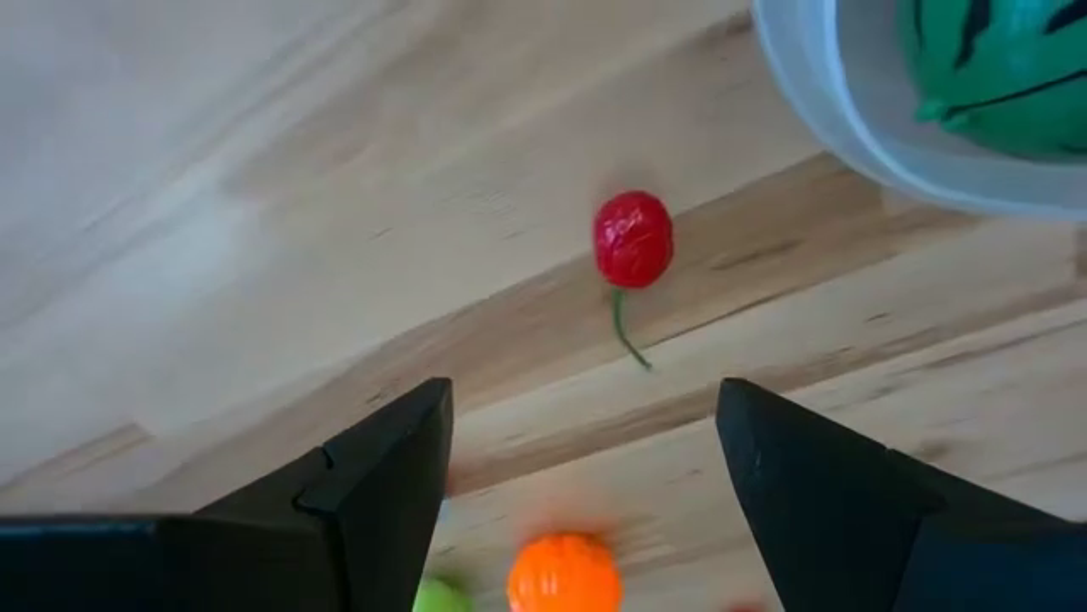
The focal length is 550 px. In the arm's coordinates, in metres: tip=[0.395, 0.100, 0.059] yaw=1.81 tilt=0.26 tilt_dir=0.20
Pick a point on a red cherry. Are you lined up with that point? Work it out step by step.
Red cherry: pixel (632, 240)
Going straight down, the gripper lands at: (585, 243)
Offset right in the picture: about 0.012 m
Offset up in the picture: about 0.010 m
Picture right, in the arm's axes = (cos(yaw), sin(yaw)) = (cos(1.81), sin(1.81)) = (-0.237, 0.972)
Picture up, in the arm's axes = (-sin(yaw), cos(yaw)) = (-0.972, -0.237)
Move = offset right * picture right + offset up * picture up = 0.012 * (-0.237, 0.972) + 0.010 * (-0.972, -0.237) = (-0.013, 0.009) m
New position = tip + move = (0.395, 0.100) + (-0.013, 0.009) = (0.382, 0.109) m
Distance to move = sqrt((-0.013)^2 + 0.009^2) = 0.016 m
Lined up (within 0.02 m)? 0.016 < 0.02, so yes
